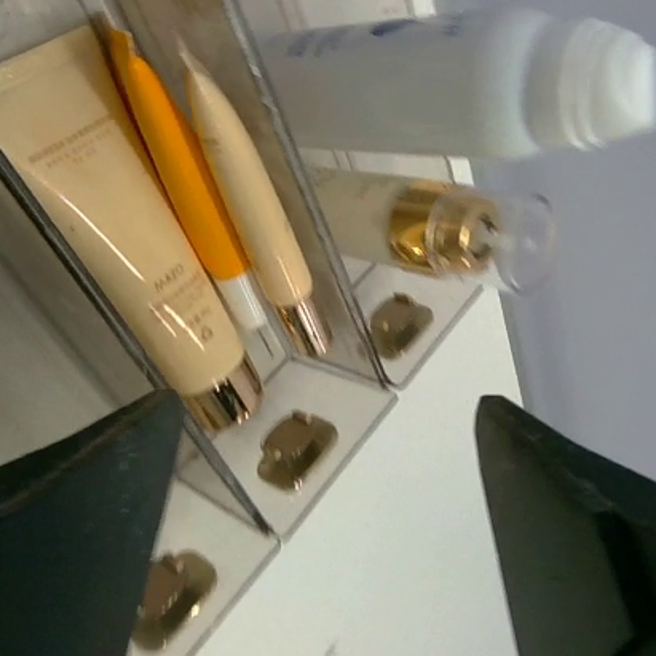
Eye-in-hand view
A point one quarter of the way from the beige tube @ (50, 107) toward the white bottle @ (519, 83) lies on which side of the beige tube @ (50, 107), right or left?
right

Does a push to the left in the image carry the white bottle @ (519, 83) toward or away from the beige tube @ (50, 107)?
toward

